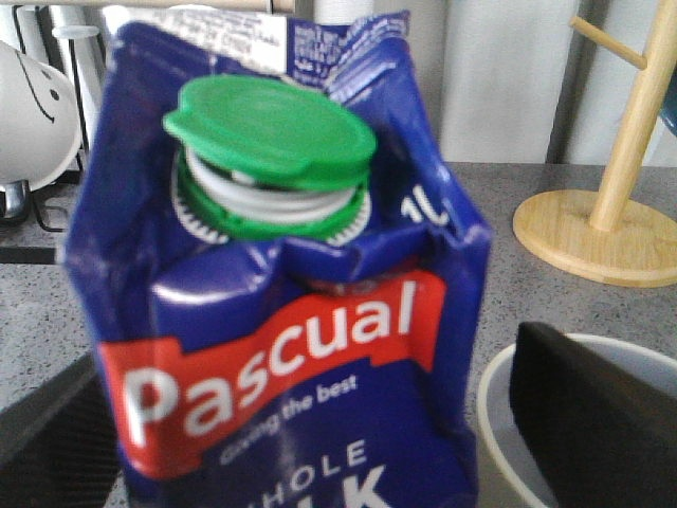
Along the camera's viewing axis, the point at (586, 358) is 8.6 cm out.
Depth comparison of the point at (621, 80) and the point at (398, 157): the farther is the point at (621, 80).
In camera coordinates, the point at (309, 32) has a depth of 10.5 cm.
Looking through the camera, the point at (524, 42) is about 47.5 cm away.
